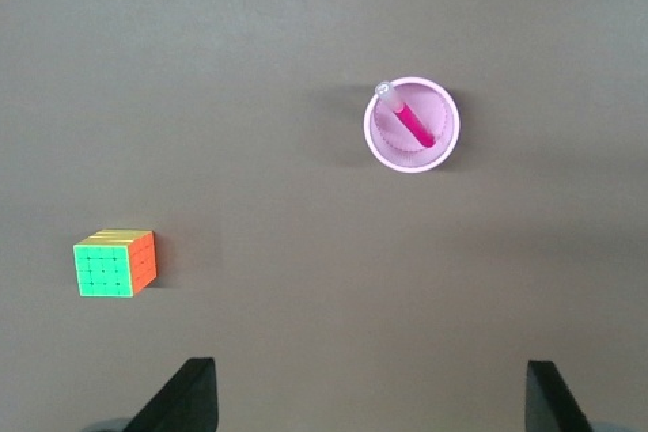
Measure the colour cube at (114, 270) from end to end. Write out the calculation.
Physical span ≈ 7.6 cm
Opposite edges: (114, 230), (114, 296)
Span in the image = 296 - 230 = 66 px
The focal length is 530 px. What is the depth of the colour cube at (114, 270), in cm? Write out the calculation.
Depth = focal length × physical span / span in the image = 530 × 7.6 / 66 = 61.0 cm
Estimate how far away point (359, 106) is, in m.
0.586
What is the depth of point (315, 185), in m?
0.607
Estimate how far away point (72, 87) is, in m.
0.582
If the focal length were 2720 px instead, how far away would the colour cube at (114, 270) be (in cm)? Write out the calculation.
Depth = focal length × physical span / span in the image = 2720 × 7.6 / 66 = 313.2 cm
